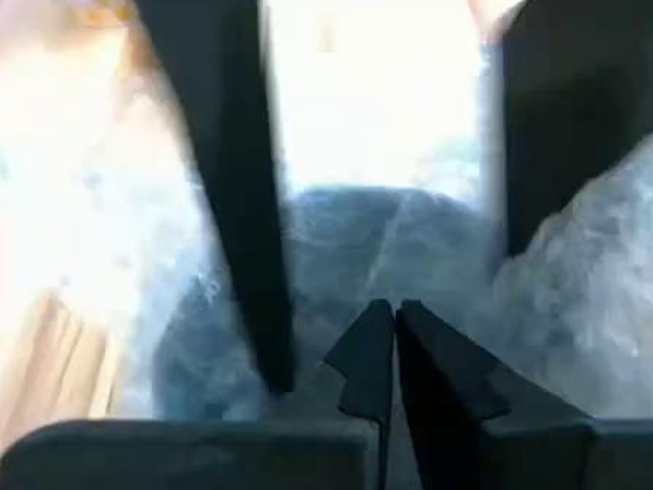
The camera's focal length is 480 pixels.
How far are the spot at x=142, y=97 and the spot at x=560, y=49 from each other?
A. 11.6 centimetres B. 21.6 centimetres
B.
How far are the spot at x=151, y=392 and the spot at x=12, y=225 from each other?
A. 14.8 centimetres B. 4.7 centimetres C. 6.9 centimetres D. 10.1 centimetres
D.
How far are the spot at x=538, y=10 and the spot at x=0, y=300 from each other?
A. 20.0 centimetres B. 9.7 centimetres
A.
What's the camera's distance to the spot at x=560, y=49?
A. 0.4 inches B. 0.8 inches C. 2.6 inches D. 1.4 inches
C.
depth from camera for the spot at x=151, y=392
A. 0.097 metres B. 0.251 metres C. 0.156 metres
C.
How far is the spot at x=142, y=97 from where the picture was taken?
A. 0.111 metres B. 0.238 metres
B.
